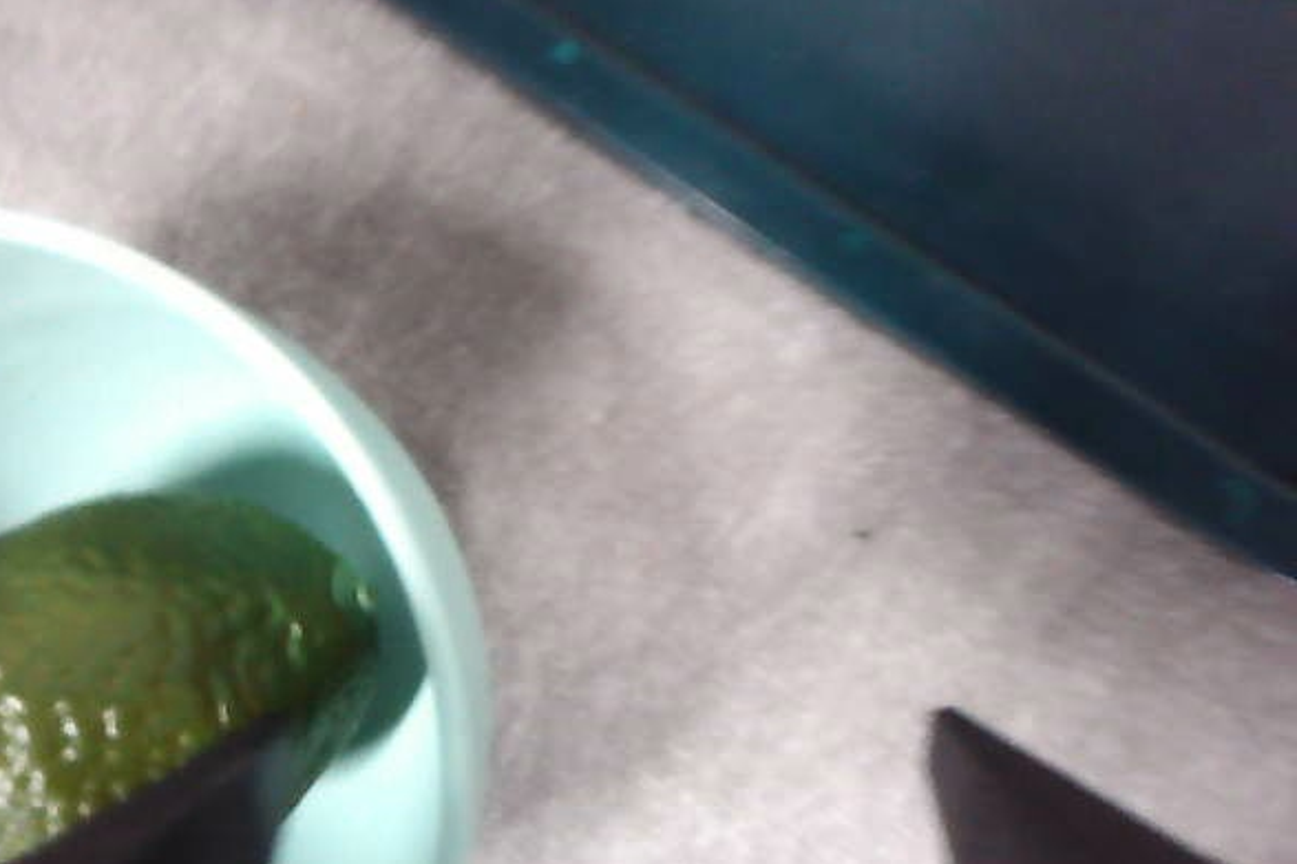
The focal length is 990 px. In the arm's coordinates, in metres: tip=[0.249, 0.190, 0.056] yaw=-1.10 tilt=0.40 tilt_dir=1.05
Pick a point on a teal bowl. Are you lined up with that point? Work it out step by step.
Teal bowl: pixel (438, 597)
Spot straight below the gripper: (658, 685)
Gap right in the image: about -0.014 m
Gap up in the image: about 0.021 m
Image right, in the arm's axes = (cos(yaw), sin(yaw)) = (cos(-1.10), sin(-1.10)) = (0.454, -0.891)
Image up, in the arm's axes = (-sin(yaw), cos(yaw)) = (0.891, 0.454)
Move = gap right * image right + gap up * image up = -0.014 * (0.454, -0.891) + 0.021 * (0.891, 0.454) = (0.012, 0.022) m
Goal = tip + move = (0.249, 0.190) + (0.012, 0.022) = (0.261, 0.212) m
Distance to move = sqrt(0.012^2 + 0.022^2) = 0.025 m
Lined up (within 0.02 m)? 0.025 >= 0.02, so no
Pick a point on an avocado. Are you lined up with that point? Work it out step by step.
Avocado: pixel (85, 664)
Spot straight below the gripper: (658, 685)
Gap right in the image: about -0.054 m
Gap up in the image: about 0.012 m
Image right, in the arm's axes = (cos(yaw), sin(yaw)) = (cos(-1.10), sin(-1.10)) = (0.454, -0.891)
Image up, in the arm's axes = (-sin(yaw), cos(yaw)) = (0.891, 0.454)
Move = gap right * image right + gap up * image up = -0.054 * (0.454, -0.891) + 0.012 * (0.891, 0.454) = (-0.014, 0.054) m
Goal = tip + move = (0.249, 0.190) + (-0.014, 0.054) = (0.235, 0.244) m
Distance to move = sqrt((-0.014)^2 + 0.054^2) = 0.056 m
Lined up (within 0.02 m)? 0.056 >= 0.02, so no
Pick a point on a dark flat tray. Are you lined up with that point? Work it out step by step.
Dark flat tray: pixel (944, 109)
Spot straight below the gripper: (658, 685)
Gap right in the image: about 0.038 m
Gap up in the image: about 0.084 m
Image right, in the arm's axes = (cos(yaw), sin(yaw)) = (cos(-1.10), sin(-1.10)) = (0.454, -0.891)
Image up, in the arm's axes = (-sin(yaw), cos(yaw)) = (0.891, 0.454)
Move = gap right * image right + gap up * image up = 0.038 * (0.454, -0.891) + 0.084 * (0.891, 0.454) = (0.092, 0.004) m
Goal = tip + move = (0.249, 0.190) + (0.092, 0.004) = (0.341, 0.194) m
Distance to move = sqrt(0.092^2 + 0.004^2) = 0.092 m
Lined up (within 0.02 m)? 0.092 >= 0.02, so no
